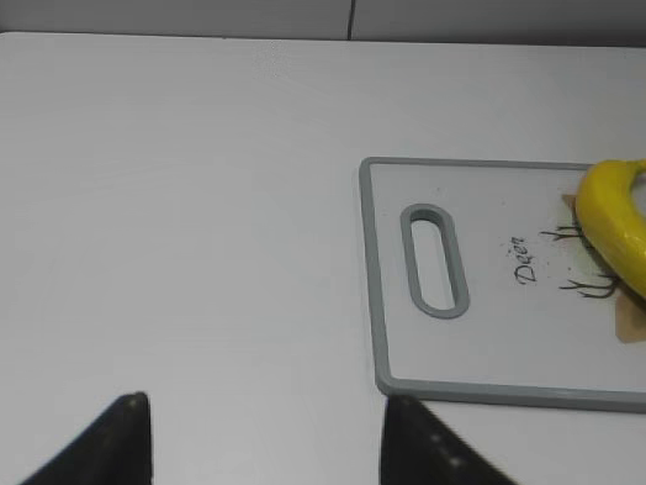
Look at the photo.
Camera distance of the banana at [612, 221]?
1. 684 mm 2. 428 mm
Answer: 2.
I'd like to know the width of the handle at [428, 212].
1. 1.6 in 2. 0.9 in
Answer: 1.
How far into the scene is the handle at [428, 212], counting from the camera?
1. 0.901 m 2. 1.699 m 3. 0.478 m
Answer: 3.
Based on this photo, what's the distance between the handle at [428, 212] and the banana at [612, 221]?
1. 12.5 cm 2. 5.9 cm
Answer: 1.
